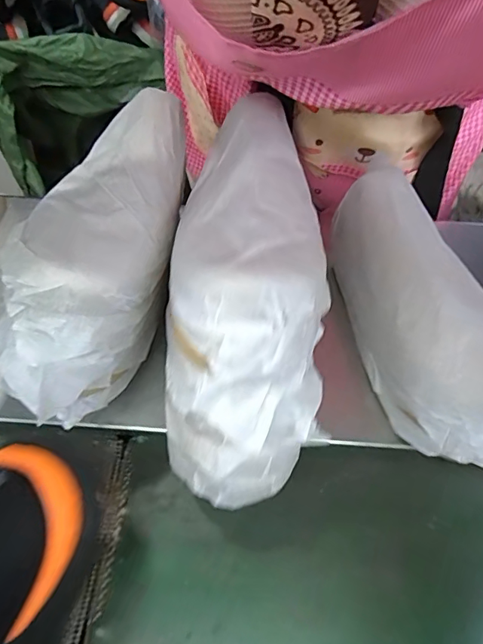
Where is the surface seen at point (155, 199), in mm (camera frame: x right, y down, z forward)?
(-62, -90, 327)

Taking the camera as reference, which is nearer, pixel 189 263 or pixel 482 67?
pixel 482 67

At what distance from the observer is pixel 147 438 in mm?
399

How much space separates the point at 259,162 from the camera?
1.009ft

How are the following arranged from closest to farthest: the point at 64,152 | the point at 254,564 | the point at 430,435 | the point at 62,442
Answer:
the point at 430,435
the point at 254,564
the point at 62,442
the point at 64,152

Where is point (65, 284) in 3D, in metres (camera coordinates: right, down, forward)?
(-0.103, -0.023, 0.274)

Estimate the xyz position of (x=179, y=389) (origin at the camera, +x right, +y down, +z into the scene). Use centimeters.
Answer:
(-3.9, 4.1, 30.0)

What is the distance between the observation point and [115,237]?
0.297 metres

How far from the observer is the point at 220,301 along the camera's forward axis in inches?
9.78

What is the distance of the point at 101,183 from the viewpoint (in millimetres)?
325

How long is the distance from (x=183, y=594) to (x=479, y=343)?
0.268 metres

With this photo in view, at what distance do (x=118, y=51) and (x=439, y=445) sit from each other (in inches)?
37.09

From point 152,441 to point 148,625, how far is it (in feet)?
0.398

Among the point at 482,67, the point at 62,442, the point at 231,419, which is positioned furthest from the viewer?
the point at 62,442

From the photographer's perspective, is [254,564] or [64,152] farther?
[64,152]

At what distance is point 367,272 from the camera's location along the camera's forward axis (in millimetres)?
354

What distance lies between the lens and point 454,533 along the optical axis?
0.364m

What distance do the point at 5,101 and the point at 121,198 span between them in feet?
2.205

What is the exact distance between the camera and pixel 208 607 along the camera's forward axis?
0.346 metres

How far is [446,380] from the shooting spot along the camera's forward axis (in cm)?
29.7

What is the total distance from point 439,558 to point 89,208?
1.172ft

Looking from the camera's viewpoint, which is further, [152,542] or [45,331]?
[152,542]

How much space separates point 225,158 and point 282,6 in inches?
5.95
